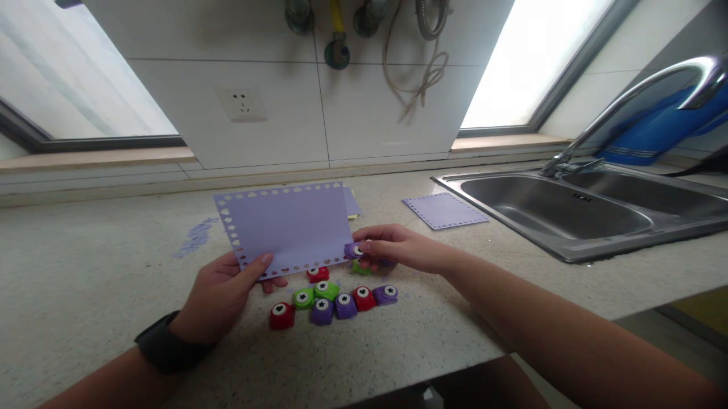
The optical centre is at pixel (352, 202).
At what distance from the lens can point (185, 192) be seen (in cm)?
55.7

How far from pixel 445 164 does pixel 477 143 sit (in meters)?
0.18

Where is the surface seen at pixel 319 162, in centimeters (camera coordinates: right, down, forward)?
(-10.5, -16.8, 56.9)

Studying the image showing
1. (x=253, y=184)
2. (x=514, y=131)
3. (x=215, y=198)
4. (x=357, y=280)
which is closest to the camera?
(x=215, y=198)

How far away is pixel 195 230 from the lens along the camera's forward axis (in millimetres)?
394

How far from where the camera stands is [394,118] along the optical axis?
51.2 centimetres

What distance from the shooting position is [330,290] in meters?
0.25

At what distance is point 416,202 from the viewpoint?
46.9cm

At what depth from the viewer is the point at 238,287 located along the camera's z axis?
0.20m

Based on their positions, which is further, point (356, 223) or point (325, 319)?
point (356, 223)

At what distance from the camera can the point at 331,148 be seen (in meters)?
0.55

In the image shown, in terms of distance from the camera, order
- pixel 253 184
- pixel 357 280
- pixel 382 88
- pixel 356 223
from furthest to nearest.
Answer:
1. pixel 253 184
2. pixel 382 88
3. pixel 356 223
4. pixel 357 280

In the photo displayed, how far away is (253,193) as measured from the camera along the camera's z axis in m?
0.21

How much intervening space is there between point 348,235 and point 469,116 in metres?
1.07

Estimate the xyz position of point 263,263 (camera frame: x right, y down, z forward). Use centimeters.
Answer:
(-10.9, 10.0, 21.8)

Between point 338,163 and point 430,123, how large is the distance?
322 millimetres

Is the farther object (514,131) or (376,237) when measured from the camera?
(514,131)

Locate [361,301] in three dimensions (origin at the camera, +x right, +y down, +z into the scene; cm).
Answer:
(1.2, 17.6, 23.6)

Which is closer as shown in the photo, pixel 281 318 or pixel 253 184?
pixel 281 318

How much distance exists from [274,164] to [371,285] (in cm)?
49.4

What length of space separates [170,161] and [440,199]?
76.2cm

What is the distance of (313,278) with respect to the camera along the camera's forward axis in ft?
0.88

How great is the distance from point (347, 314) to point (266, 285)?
0.386ft
